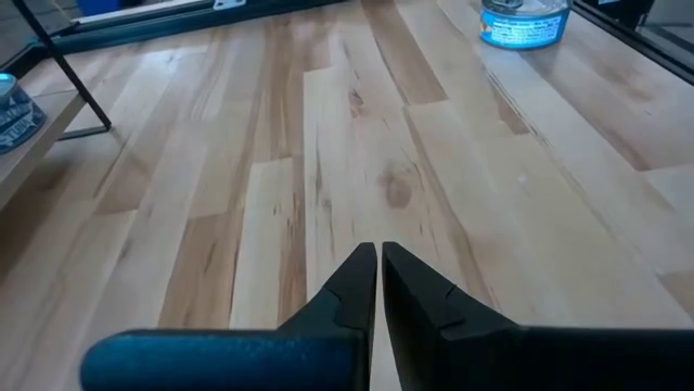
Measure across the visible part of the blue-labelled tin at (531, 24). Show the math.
Actual span ~ 8.0 cm
Endpoints: (482, 24), (566, 24)
Apparent span = 566 - 482 = 84 px
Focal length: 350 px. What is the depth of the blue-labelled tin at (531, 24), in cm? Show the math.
Distance = focal length * actual span / apparent span = 350 * 8.0 / 84 = 33.3 cm
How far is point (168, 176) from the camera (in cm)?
29.1
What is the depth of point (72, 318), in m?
0.21
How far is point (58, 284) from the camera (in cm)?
22.9
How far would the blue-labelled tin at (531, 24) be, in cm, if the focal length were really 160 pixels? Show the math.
Distance = focal length * actual span / apparent span = 160 * 8.0 / 84 = 15.2 cm
